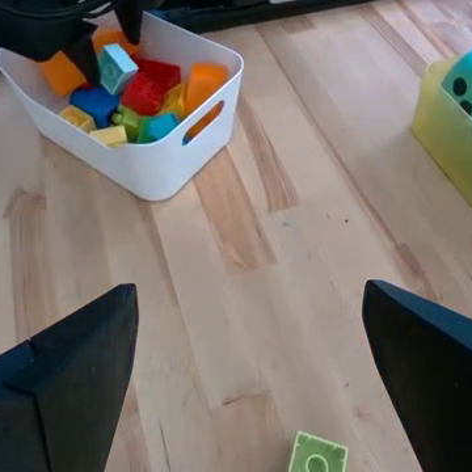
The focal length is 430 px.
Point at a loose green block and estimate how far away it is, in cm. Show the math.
Pixel: (315, 454)
Edges: (291, 451), (348, 451)
Size in the image = 348 - 291 = 57 px
True size: about 3.4 cm
Distance = focal length * true size / size in the image = 430 * 3.4 / 57 = 25.6 cm
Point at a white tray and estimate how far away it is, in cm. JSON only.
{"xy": [147, 168], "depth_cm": 34.2}
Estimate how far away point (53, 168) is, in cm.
41.0
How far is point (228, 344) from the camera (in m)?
0.316
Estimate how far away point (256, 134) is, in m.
0.433
